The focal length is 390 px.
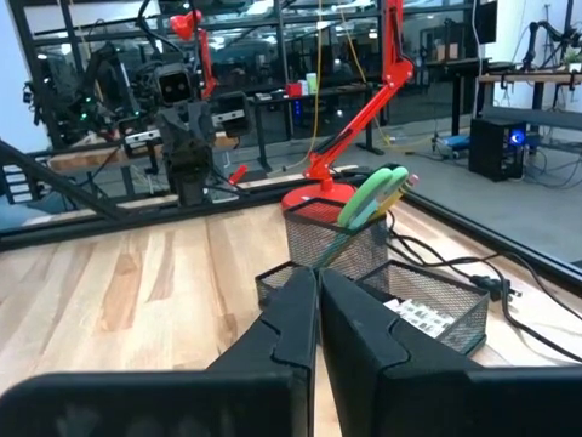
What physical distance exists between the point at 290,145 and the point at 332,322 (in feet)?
16.487

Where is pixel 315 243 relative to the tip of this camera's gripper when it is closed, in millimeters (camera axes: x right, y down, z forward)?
(16, 8, 294)

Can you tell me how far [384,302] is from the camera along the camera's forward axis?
0.387 m

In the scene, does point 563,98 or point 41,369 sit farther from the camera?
point 563,98

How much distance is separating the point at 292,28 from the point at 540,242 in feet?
11.889

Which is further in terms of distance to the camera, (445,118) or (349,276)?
(445,118)

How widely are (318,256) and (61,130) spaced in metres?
1.903

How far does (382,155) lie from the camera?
15.026 feet

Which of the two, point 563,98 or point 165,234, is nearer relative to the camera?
point 165,234

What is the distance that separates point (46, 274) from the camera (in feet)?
1.880

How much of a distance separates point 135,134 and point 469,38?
4.400 m

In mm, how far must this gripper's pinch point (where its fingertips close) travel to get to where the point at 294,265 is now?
339

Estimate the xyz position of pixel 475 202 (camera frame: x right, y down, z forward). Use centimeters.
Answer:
(141.5, -12.6, 300.3)

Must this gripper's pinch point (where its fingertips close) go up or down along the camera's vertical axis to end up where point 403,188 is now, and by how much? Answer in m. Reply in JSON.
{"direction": "up", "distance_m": 0.045}

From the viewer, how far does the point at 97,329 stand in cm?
43.2

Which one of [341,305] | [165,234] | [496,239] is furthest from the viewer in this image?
[165,234]

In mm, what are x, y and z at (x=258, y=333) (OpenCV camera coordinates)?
(-6, 20, 68)

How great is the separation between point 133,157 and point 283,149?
4.538 m

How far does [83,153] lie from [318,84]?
10.967ft

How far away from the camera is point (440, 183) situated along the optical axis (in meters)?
3.470

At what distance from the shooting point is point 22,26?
214.4cm

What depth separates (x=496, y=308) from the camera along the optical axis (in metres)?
0.395

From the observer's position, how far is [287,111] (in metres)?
4.863

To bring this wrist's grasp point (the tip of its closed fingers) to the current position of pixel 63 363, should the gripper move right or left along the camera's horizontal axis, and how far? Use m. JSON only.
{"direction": "left", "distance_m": 0.233}

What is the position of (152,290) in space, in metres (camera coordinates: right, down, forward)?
(-0.177, 0.092, 0.501)

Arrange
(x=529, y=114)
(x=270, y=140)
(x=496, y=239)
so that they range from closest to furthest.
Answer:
1. (x=496, y=239)
2. (x=529, y=114)
3. (x=270, y=140)

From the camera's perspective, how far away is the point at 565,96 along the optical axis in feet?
10.570
